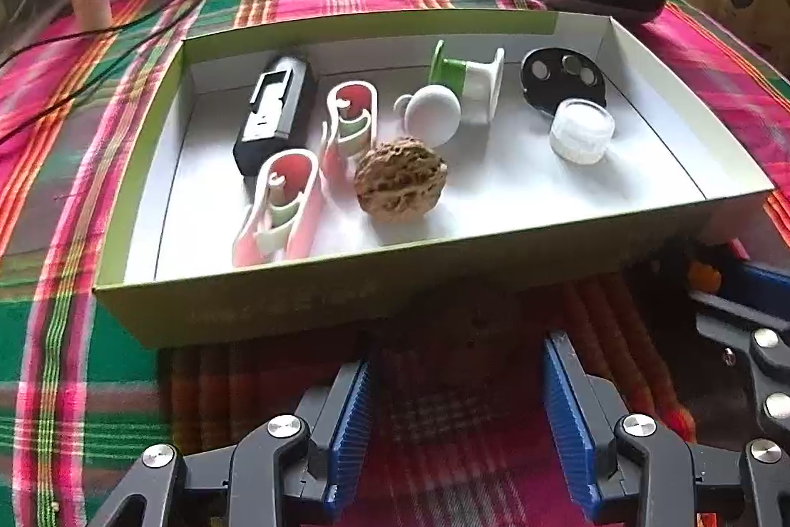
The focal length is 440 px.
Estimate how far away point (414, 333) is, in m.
0.117
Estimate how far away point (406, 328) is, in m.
0.121
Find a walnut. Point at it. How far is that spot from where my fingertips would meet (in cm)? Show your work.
Where the fingertips would meet: pixel (459, 343), depth ≈ 13.1 cm
Walnut: pixel (398, 184), depth ≈ 13.9 cm
Forward = object depth − fingertip depth = 13.9 − 13.1 = 0.8 cm
Right of the fingertips ≈ -1.9 cm
Down from the fingertips ≈ -4.9 cm
Total distance = √(forward² + right² + down²) = √(0.8² + (-1.9)² + (-4.9)²) = 5.3 cm
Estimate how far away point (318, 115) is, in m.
0.190
